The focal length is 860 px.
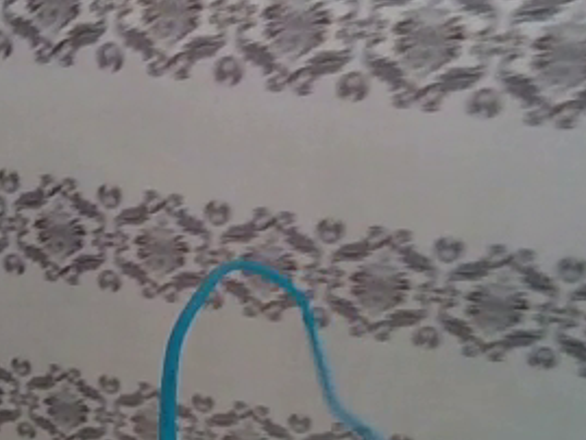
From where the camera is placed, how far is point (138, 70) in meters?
0.42

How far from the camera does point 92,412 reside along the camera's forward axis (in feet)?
1.77

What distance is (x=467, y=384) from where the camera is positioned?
1.601 feet

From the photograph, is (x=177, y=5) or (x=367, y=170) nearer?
(x=177, y=5)

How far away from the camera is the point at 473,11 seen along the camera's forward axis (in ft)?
1.29

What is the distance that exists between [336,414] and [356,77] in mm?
207

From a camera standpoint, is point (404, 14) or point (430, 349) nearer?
point (404, 14)

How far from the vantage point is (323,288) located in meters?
0.47

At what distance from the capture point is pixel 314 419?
516 millimetres

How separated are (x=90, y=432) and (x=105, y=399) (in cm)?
3.3

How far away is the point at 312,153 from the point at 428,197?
0.06 meters

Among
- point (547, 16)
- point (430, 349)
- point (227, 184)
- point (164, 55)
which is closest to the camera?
point (547, 16)

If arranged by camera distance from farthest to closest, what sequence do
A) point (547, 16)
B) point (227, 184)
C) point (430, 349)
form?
point (430, 349) → point (227, 184) → point (547, 16)

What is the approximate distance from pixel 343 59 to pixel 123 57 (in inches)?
4.24

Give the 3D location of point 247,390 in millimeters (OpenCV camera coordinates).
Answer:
(-28, 102, 513)

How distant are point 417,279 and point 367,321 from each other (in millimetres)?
38

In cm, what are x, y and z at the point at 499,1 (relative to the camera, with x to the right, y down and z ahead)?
(8.8, -9.4, 39.0)

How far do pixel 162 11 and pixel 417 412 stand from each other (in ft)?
0.87

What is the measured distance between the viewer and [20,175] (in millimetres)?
463

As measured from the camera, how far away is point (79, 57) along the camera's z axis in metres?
0.42

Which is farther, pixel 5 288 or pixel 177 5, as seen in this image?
pixel 5 288

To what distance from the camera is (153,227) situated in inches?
18.40

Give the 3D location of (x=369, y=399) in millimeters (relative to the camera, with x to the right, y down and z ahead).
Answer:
(43, 104, 503)
